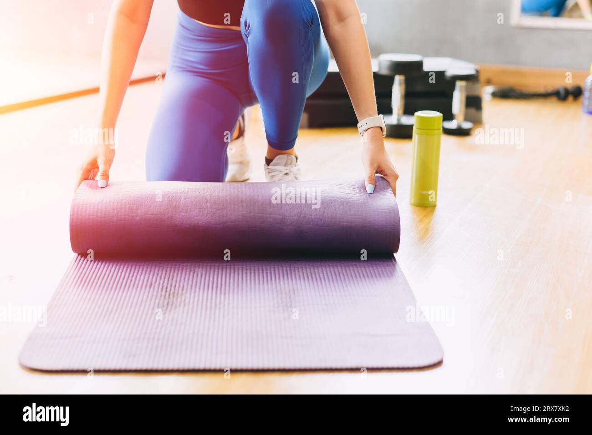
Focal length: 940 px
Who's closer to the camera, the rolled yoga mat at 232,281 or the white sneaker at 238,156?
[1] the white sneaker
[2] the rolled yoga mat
[2] the rolled yoga mat
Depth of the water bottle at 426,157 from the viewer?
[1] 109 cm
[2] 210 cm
[2] 210 cm
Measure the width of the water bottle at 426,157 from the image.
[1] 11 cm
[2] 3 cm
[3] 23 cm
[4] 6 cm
[4] 6 cm
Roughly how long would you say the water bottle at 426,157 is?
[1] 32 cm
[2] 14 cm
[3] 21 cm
[3] 21 cm
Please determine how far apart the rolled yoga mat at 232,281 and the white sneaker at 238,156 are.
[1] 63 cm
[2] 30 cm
[1] 63 cm
